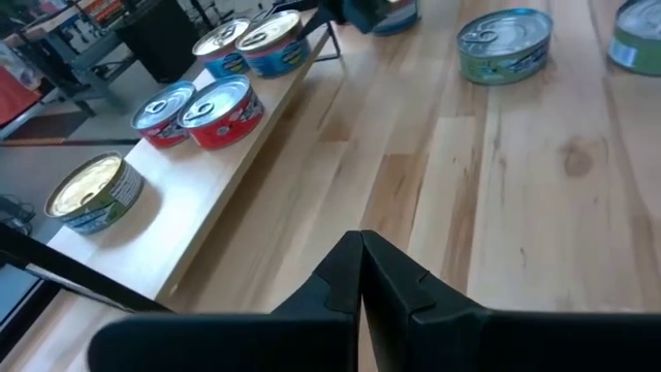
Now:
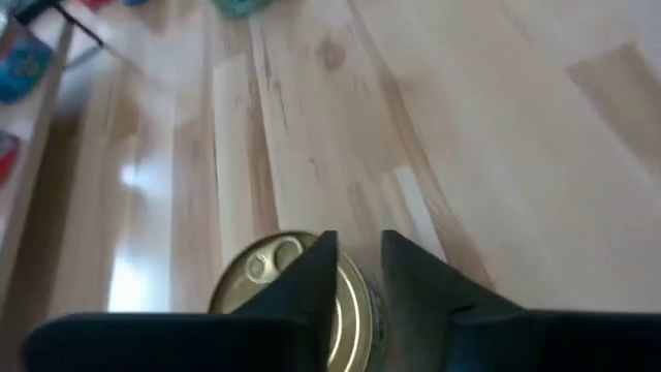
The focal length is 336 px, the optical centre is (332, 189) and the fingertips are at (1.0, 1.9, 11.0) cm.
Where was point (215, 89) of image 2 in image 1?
[435, 137]
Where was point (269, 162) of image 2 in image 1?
[473, 229]
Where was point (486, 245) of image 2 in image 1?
out of view
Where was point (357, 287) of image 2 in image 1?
out of view
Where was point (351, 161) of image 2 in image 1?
[568, 273]
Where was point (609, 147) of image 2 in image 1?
out of view
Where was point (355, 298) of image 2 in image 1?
out of view
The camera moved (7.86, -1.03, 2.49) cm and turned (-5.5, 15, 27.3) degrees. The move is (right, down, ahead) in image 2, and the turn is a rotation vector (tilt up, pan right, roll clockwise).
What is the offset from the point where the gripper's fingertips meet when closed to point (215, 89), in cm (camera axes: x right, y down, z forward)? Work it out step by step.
Match in image 1: (435, 137)
Lens distortion: small
Without the rotation = (435, 137) rotated by (5.5, -15, -27.3) degrees = (306, 86)
Parallax in x = 306 - 215 = 91 px
Pixels from centre = 306 - 332 = -26 px
Depth = (focal length * move right - pixels from centre * move ahead) / parallax = (336 * 7.86 - (-26) * 2.49) / 91 = (2640.96 - (-64.74)) / 91 = 2705.7 / 91 = 29.7 cm
Right of the camera = (x - centre x) * depth / focal length = (215 - 332) * 29.7 / 336 = -10.3 cm
Down from the camera = (y - centre y) * depth / focal length = (89 - 189) * 29.7 / 336 = -8.8 cm
From the fingertips = (right, down, depth) - fingertips = (-10.3, -8.8, 29.7) - (1.0, 1.9, 11.0) = (-11.3, -10.7, 18.7) cm
Between the fingers? no
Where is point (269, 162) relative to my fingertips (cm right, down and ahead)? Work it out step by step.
Match in image 1: (473, 229)
Lens distortion: small
Without the rotation = (473, 229) rotated by (5.5, -15, -27.3) degrees = (376, 151)
Parallax in x = 376 - 269 = 107 px
Pixels from centre = 376 - 332 = 44 px
Depth = (focal length * move right - pixels from centre * move ahead) / parallax = (336 * 7.86 - 44 * 2.49) / 107 = (2640.96 - 109.56) / 107 = 2531.4 / 107 = 23.7 cm
Right of the camera = (x - centre x) * depth / focal length = (269 - 332) * 23.7 / 336 = -4.4 cm
Down from the camera = (y - centre y) * depth / focal length = (162 - 189) * 23.7 / 336 = -1.9 cm
From the fingertips = (right, down, depth) - fingertips = (-4.4, -1.9, 23.7) - (1.0, 1.9, 11.0) = (-5.4, -3.8, 12.7) cm
Between the fingers? no
